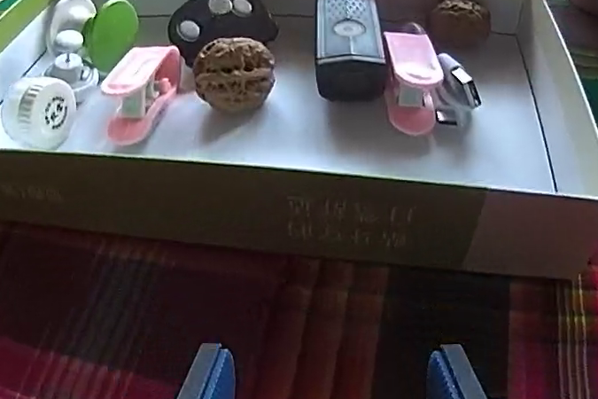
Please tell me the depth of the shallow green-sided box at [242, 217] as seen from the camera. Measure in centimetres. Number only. 15.4
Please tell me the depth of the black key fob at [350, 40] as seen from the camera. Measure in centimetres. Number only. 20.2
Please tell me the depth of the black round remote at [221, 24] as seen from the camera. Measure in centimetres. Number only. 22.1
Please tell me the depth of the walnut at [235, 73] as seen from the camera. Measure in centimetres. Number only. 19.1
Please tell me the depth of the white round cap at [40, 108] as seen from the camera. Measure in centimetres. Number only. 18.1
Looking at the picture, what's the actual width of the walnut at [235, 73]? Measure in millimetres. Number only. 30
